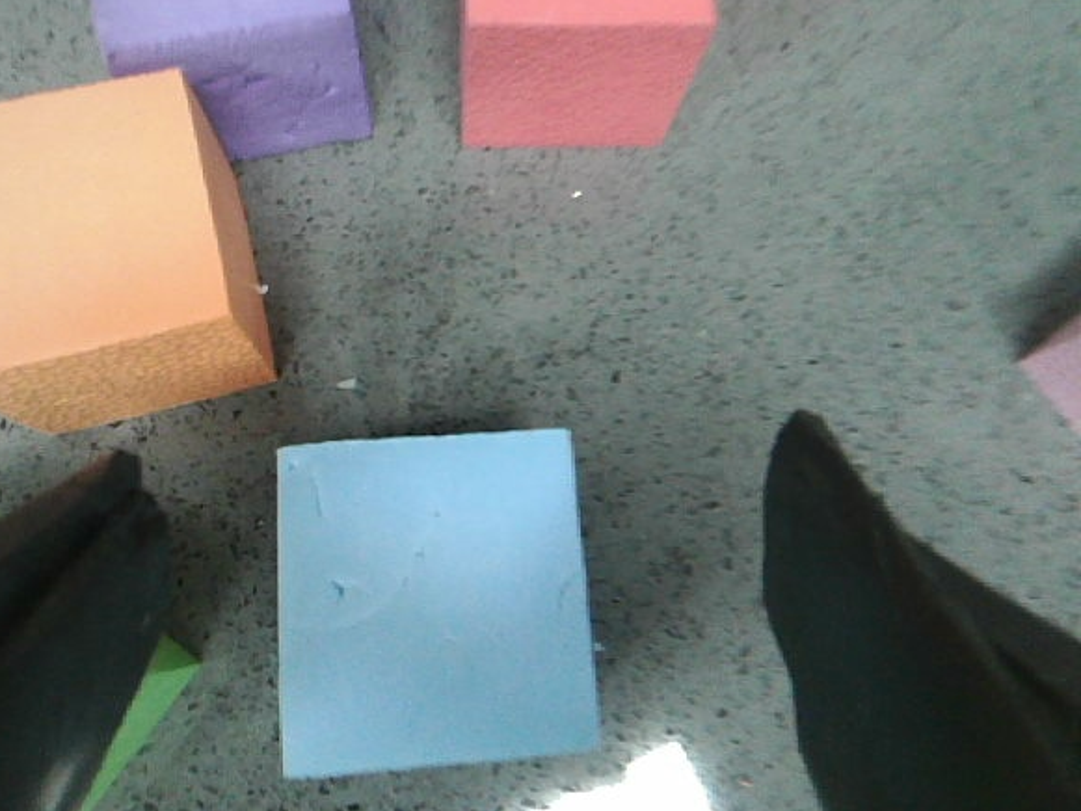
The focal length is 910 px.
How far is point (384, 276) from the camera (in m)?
0.26
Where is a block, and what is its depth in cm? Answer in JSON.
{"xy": [86, 261], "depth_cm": 19.2}
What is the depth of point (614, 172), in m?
0.27
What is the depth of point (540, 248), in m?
0.26
